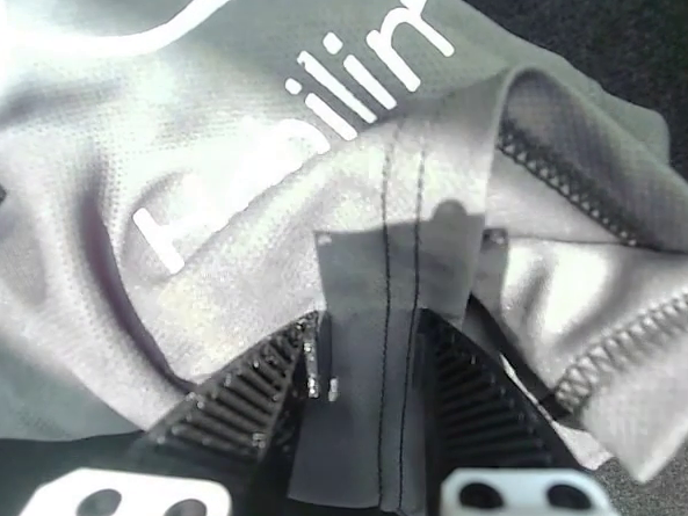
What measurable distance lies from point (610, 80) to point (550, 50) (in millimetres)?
18

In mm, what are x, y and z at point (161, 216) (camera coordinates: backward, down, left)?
(-156, -12, 54)

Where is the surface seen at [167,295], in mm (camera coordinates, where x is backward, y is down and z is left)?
(-161, 11, 54)

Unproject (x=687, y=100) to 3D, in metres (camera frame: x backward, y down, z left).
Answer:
(-0.135, -0.041, -0.089)

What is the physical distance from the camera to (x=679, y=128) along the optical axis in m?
0.14

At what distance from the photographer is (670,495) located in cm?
20.3

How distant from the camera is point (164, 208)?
0.508ft

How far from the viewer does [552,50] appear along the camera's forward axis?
0.13 meters

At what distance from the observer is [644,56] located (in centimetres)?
13.1

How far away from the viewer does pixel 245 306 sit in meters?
0.16

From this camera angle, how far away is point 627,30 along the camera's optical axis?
12.9 centimetres

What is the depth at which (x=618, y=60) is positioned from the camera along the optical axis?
132mm

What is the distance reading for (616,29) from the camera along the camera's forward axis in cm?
12.9

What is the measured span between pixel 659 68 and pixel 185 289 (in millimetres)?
143
